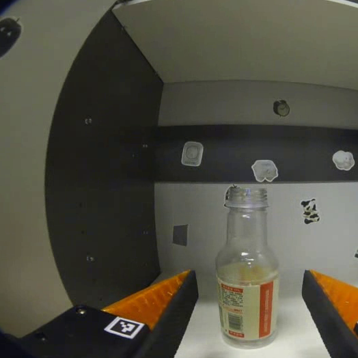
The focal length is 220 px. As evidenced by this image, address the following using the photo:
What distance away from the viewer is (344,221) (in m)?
0.31

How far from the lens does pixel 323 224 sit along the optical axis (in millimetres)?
322

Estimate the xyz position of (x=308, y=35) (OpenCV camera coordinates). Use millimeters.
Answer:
(157, -234, 201)

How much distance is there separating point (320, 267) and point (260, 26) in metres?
0.48

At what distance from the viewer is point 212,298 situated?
304mm

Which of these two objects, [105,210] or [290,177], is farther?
[290,177]

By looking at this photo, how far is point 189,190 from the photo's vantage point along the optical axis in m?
0.39

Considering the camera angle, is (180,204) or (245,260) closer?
(245,260)

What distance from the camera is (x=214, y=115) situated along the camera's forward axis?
15.39 inches

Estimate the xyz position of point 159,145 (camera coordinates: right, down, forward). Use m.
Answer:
(-0.039, -0.072, 0.414)

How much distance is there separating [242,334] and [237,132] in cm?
35.2

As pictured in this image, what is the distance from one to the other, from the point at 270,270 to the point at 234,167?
0.790ft

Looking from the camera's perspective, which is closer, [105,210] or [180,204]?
[105,210]

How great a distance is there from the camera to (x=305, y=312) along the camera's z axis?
0.696 feet

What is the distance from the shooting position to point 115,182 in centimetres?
28.2

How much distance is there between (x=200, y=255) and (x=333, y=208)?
0.876 ft

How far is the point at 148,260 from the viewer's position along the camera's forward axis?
364mm
